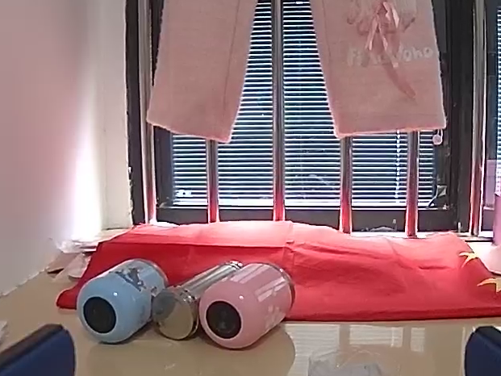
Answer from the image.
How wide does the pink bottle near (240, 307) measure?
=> ~7.9 cm
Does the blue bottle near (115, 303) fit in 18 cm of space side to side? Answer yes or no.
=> Yes
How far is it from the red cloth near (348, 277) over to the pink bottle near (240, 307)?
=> ~27.9 cm
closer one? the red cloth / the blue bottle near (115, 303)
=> The blue bottle
